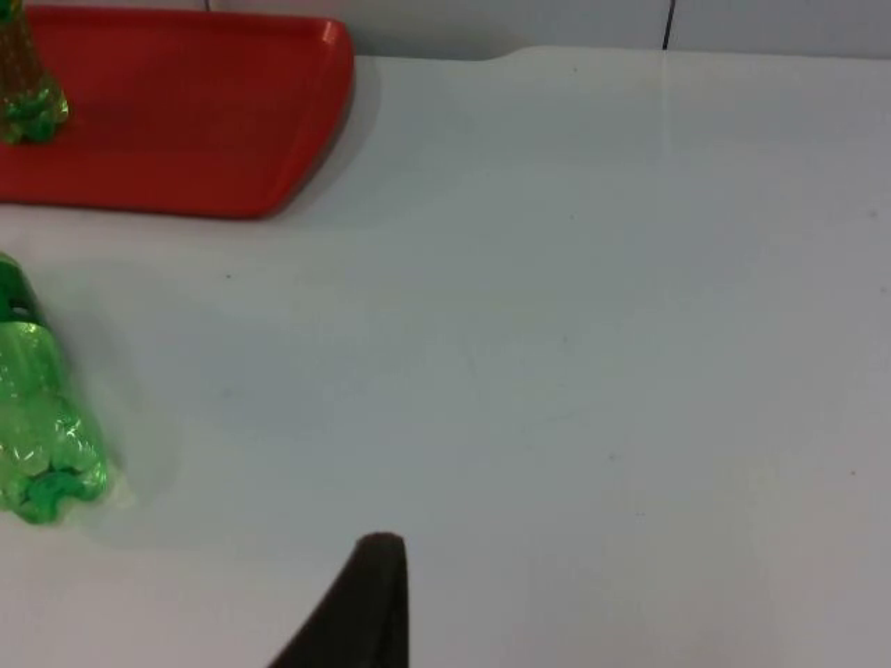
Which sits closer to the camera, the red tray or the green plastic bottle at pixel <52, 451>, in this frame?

The green plastic bottle.

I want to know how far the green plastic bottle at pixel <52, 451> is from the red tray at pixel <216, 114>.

~346 mm.

